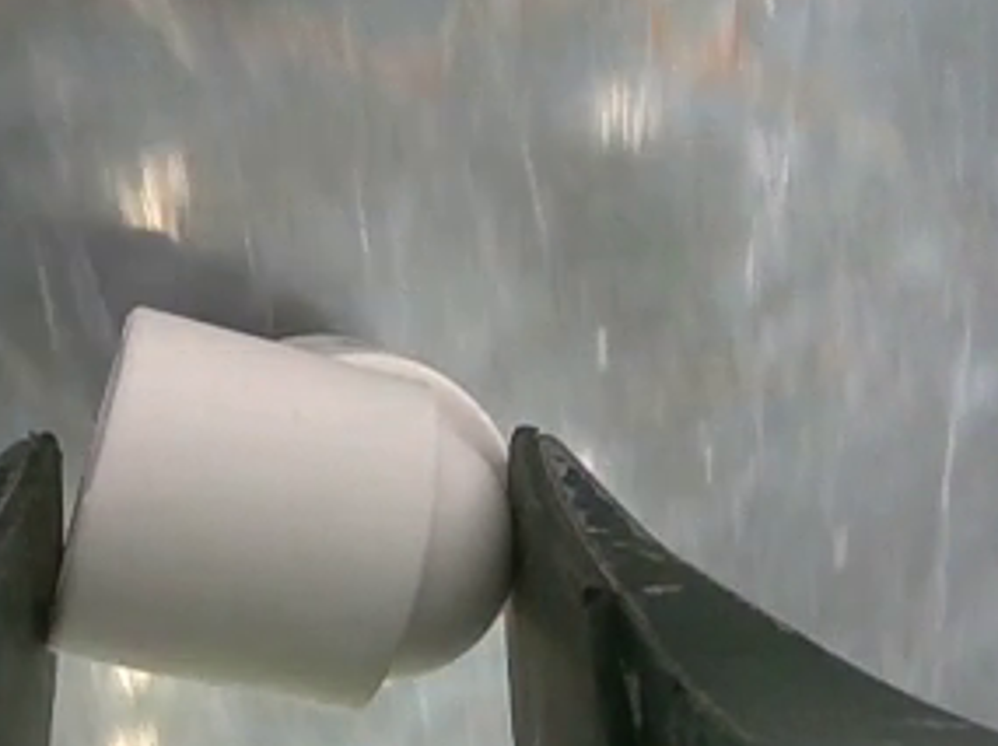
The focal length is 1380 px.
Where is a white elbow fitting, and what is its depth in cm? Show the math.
Pixel: (292, 523)
Endpoints: (84, 477), (509, 550)
Size in the image = √((509 - 84)² + (550 - 477)²) = 431 px
Actual size ≈ 4.0 cm
Distance from the camera = focal length × actual size / size in the image = 1380 × 4.0 / 431 = 12.8 cm
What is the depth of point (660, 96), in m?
0.196
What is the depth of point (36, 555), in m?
0.121
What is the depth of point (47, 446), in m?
0.143
